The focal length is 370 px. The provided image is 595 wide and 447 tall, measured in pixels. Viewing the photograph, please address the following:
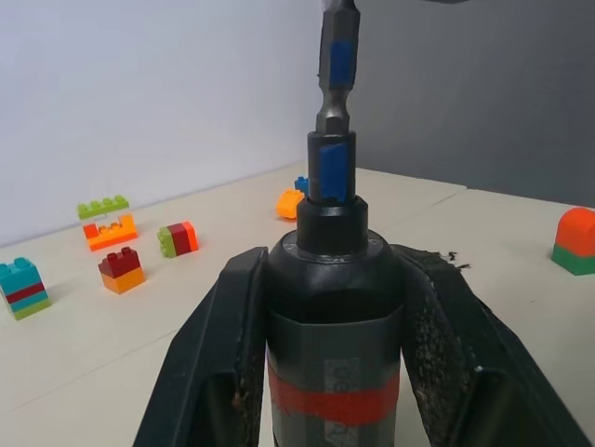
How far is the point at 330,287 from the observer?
7.6 centimetres

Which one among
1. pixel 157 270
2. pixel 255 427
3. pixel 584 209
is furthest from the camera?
pixel 157 270

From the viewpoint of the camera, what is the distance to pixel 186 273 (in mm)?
401

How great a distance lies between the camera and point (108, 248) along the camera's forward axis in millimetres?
486

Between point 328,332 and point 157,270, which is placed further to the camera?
point 157,270

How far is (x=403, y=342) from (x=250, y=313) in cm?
3.9

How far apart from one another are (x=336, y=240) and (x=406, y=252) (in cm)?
1.9

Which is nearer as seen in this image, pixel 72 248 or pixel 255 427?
pixel 255 427

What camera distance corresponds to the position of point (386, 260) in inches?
3.18

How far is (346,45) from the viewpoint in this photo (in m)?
0.074

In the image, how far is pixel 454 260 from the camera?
0.374 metres

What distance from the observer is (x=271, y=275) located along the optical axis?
8.3 cm

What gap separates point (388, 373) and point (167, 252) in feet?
1.297

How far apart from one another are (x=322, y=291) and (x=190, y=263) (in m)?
0.372

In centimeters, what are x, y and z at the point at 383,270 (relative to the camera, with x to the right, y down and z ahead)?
(1.9, 0.9, 7.9)

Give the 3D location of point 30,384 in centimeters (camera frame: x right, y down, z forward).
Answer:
(-18.9, 11.3, 26.3)

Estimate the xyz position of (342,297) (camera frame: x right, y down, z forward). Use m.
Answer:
(0.010, 0.015, 0.075)

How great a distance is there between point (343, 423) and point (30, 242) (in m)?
0.597

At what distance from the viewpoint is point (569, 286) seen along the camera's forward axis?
0.313m

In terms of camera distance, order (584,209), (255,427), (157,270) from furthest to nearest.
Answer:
(157,270) → (584,209) → (255,427)

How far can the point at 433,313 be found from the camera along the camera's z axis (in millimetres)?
68

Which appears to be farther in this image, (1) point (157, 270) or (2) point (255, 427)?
(1) point (157, 270)
